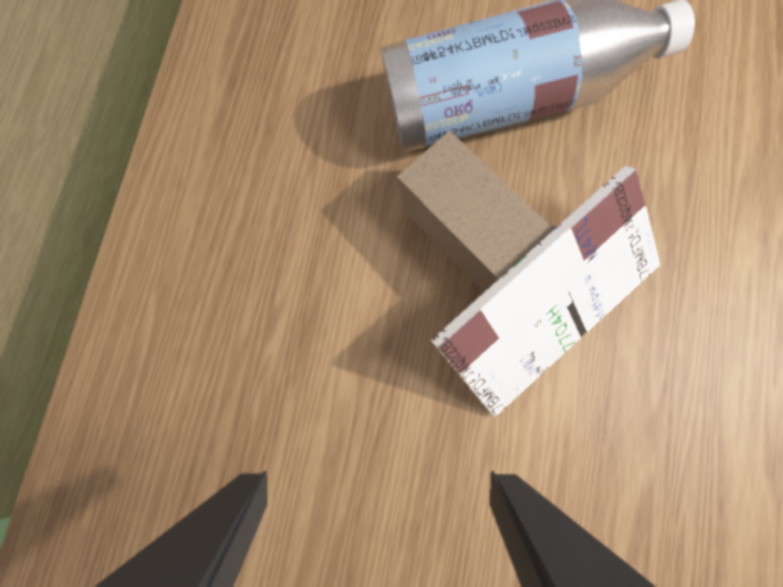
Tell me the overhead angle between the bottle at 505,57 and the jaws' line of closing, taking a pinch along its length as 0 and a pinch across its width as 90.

About 13°.

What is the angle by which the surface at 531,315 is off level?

About 49°.

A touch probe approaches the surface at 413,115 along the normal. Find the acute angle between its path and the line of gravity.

About 53°.

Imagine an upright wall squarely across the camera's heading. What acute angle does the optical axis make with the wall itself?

About 13°.

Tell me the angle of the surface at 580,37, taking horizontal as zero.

About 20°.

